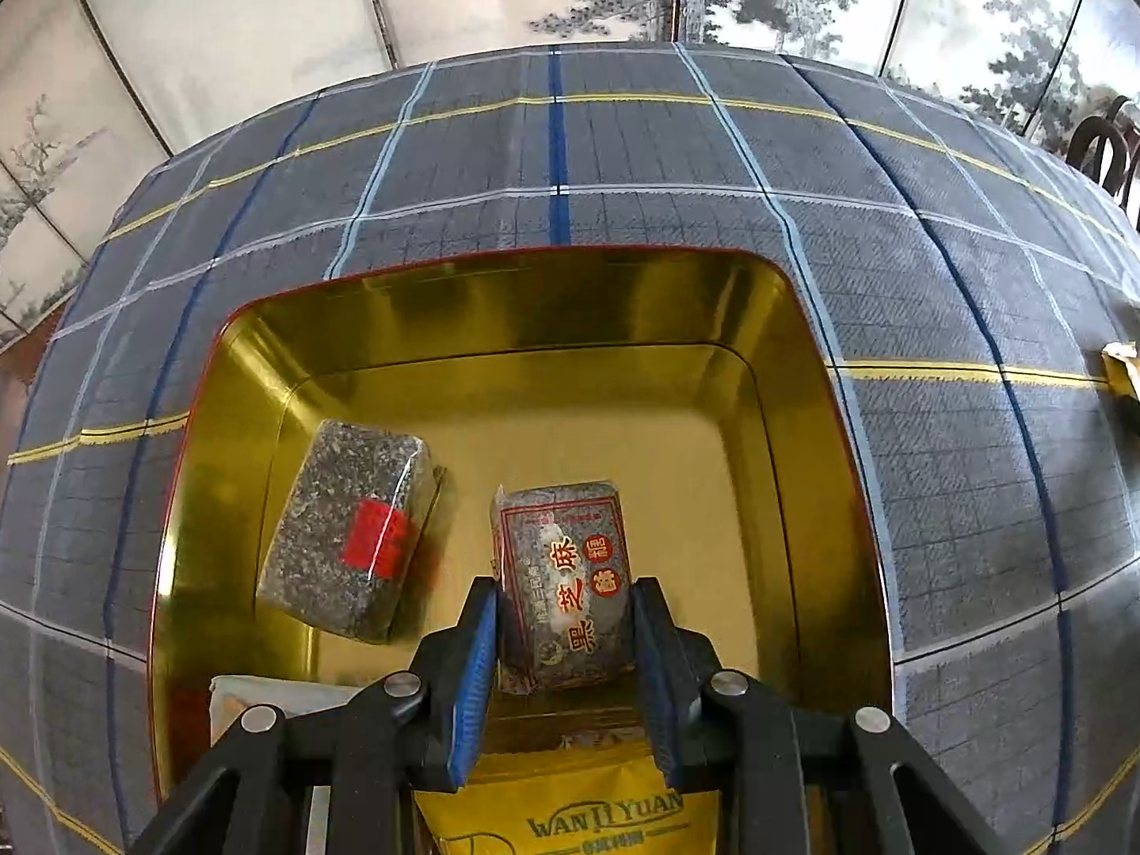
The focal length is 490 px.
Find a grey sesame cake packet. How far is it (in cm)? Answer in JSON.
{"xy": [562, 589], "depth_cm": 10.8}
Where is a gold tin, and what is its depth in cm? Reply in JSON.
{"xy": [807, 437], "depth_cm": 11.6}
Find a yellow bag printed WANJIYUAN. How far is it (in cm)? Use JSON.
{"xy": [609, 849], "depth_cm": 7.7}
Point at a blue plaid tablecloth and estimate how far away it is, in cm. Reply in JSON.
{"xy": [966, 484], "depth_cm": 14.0}
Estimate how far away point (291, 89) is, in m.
0.46
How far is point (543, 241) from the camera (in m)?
0.19
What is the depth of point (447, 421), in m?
0.16
